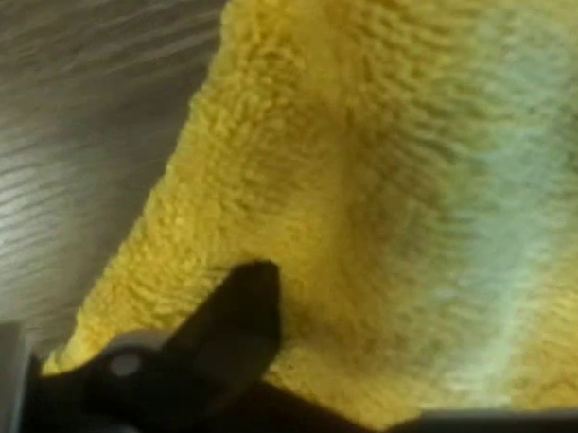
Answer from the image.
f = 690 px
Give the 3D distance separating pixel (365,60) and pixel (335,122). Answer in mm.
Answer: roughly 14 mm
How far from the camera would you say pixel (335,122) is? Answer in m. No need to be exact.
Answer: roughly 0.13 m
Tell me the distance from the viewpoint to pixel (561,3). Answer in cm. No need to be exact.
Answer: roughly 12 cm
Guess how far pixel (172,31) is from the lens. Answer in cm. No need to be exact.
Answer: roughly 14 cm
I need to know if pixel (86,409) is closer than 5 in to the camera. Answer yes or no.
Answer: yes
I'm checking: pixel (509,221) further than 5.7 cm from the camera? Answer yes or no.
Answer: yes
